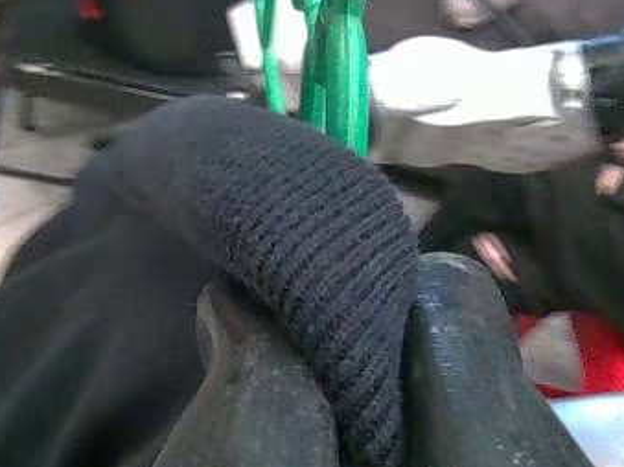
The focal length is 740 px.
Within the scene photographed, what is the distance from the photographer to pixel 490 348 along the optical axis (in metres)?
0.07

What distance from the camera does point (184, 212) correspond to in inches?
3.24

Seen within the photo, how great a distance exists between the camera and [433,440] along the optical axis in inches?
2.37

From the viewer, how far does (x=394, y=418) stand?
0.07m

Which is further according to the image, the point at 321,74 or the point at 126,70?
the point at 126,70

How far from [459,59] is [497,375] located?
30.7 cm

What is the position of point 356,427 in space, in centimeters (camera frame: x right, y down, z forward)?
(0.4, 1.7, 6.4)

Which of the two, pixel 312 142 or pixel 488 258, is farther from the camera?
pixel 488 258

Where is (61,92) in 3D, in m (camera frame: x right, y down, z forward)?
(-0.309, -0.174, 0.906)

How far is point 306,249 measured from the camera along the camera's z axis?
2.75 inches

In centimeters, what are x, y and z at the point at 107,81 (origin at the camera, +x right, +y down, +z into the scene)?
(-25.2, -18.7, 90.8)

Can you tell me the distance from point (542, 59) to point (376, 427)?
1.055 ft

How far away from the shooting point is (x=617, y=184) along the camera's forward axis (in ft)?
2.60

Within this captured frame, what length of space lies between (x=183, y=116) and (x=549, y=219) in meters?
0.75

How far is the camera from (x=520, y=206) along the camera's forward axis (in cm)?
80.6

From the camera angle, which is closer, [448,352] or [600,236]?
[448,352]

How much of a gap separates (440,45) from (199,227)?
0.986 feet

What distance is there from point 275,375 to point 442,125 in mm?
298

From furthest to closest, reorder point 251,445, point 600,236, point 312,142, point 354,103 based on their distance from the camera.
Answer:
point 600,236 > point 354,103 > point 312,142 > point 251,445

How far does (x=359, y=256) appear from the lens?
71mm

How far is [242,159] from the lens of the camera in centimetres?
7.9

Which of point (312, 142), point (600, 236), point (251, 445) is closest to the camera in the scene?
point (251, 445)
